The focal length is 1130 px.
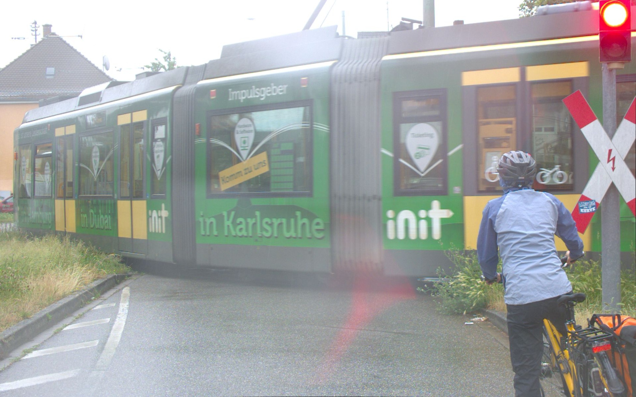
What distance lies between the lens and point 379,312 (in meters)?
12.4

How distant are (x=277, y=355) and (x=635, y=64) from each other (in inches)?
212

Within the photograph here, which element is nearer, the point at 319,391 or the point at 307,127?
the point at 319,391

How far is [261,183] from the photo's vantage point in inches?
621

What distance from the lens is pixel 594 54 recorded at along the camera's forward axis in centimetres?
1257

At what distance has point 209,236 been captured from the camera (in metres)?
16.6

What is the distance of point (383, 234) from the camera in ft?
46.1

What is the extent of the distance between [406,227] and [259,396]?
6210 millimetres

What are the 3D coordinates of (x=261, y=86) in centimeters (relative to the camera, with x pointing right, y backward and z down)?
(-75, -1572, -148)

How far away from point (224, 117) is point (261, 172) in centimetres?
114

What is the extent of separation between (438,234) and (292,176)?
8.23 feet

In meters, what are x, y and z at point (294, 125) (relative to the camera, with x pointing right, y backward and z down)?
(-0.29, -15.19, -0.91)

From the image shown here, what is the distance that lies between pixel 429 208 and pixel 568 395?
7.54 meters

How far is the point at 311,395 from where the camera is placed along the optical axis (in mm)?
7982

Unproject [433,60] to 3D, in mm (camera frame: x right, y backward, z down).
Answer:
(1423, -13731, -1611)

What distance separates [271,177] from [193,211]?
1.99 metres

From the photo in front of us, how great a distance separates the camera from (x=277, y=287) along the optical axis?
15620 millimetres

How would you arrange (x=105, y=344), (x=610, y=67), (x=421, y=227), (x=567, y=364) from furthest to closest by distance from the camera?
(x=421, y=227)
(x=610, y=67)
(x=105, y=344)
(x=567, y=364)

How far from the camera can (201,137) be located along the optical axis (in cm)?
1673

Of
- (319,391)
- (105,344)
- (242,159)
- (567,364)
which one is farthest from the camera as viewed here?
(242,159)

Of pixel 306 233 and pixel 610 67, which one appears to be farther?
pixel 306 233

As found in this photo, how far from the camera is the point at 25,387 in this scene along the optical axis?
8657mm
